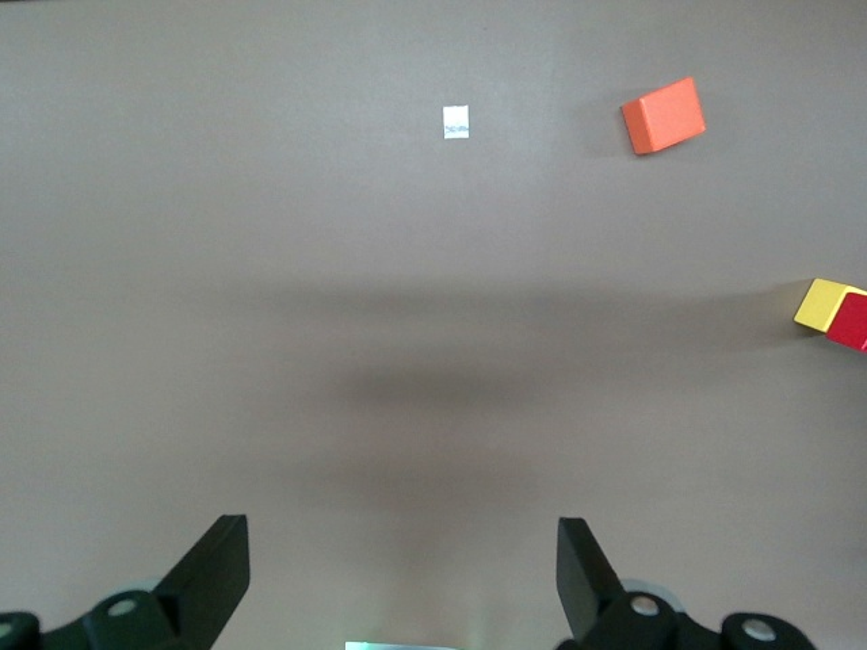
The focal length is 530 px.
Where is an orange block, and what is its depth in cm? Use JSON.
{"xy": [663, 114], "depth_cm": 46.9}
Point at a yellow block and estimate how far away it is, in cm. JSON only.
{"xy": [825, 305], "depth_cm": 52.1}
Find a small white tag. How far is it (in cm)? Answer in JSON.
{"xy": [457, 121], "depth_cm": 50.5}
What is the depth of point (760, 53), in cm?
48.8
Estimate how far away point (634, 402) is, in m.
0.586
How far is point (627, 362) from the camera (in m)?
0.573
